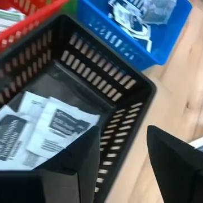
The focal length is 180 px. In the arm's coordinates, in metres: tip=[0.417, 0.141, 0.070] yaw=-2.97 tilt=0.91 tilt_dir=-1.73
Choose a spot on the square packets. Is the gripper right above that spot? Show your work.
Square packets: pixel (34, 132)
Spot straight below the gripper: (88, 159)
Gap right in the image ≈ -0.051 m
Gap up in the image ≈ 0.014 m
Image right, in the arm's axes = (cos(yaw), sin(yaw)) = (cos(-2.97), sin(-2.97)) = (-0.985, -0.171)
Image up, in the arm's axes = (-sin(yaw), cos(yaw)) = (0.171, -0.985)
Move = gap right × image right + gap up × image up = -0.051 × (-0.985, -0.171) + 0.014 × (0.171, -0.985) = (0.053, -0.005) m
Target = tip + move = (0.417, 0.141) + (0.053, -0.005) = (0.470, 0.136) m
Distance to move = √(0.053² + (-0.005)²) = 0.053 m
Lined up (within 0.02 m)? 0.053 ≥ 0.02, so no
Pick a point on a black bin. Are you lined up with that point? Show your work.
Black bin: pixel (118, 84)
Spot straight below the gripper: (88, 159)
Gap right in the image ≈ 0.019 m
Gap up in the image ≈ 0.069 m
Image right, in the arm's axes = (cos(yaw), sin(yaw)) = (cos(-2.97), sin(-2.97)) = (-0.985, -0.171)
Image up, in the arm's axes = (-sin(yaw), cos(yaw)) = (0.171, -0.985)
Move = gap right × image right + gap up × image up = 0.019 × (-0.985, -0.171) + 0.069 × (0.171, -0.985) = (-0.007, -0.071) m
Target = tip + move = (0.417, 0.141) + (-0.007, -0.071) = (0.410, 0.070) m
Distance to move = √((-0.007)² + (-0.071)²) = 0.071 m
Lined up (within 0.02 m)? 0.071 ≥ 0.02, so no
